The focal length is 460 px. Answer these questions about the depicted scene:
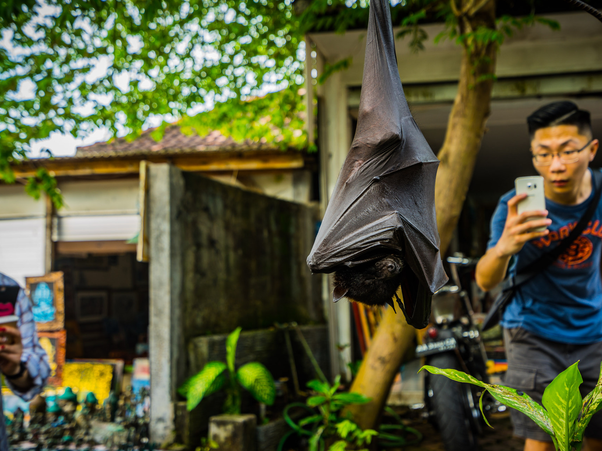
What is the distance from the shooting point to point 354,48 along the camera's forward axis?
17.5ft

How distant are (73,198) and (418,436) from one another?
6.49 metres

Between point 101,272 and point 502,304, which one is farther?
point 101,272

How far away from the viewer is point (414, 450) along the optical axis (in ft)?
12.5

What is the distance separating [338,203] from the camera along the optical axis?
3.90 ft

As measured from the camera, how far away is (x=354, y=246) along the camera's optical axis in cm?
98

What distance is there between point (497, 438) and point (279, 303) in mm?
2672

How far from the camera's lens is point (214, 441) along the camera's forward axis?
11.2 ft

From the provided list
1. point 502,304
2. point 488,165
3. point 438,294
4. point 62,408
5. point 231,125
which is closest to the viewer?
point 502,304

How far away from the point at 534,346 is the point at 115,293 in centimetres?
914

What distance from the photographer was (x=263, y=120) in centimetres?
911

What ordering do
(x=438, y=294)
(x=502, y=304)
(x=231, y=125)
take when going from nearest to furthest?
1. (x=502, y=304)
2. (x=438, y=294)
3. (x=231, y=125)

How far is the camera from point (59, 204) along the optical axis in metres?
5.95

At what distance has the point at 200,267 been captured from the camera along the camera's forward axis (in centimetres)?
415

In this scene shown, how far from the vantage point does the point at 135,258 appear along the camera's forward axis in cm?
978

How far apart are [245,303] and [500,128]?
14.3 feet

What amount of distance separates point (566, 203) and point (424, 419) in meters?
3.25

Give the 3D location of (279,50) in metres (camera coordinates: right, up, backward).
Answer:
(-0.29, 2.39, -6.31)

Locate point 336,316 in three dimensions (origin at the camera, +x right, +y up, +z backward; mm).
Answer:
(434, -1111, -5562)

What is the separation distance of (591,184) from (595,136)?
573 centimetres

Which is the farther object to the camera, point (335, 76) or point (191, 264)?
point (335, 76)

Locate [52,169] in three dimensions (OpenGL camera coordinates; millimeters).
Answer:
(-3843, 864, -7321)

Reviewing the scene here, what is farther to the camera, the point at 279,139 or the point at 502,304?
the point at 279,139
